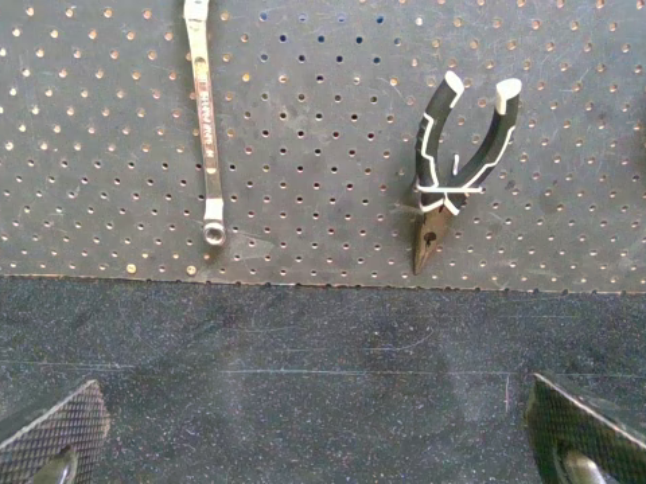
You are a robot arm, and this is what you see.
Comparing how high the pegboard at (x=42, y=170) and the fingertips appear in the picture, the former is higher.
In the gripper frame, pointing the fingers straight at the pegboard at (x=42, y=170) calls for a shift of 219 millimeters to the left and 25 millimeters down.
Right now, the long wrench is 256 millimeters from the gripper tips.
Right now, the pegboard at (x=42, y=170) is 327 millimeters from the gripper tips.
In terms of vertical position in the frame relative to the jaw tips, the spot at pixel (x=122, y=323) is further up.
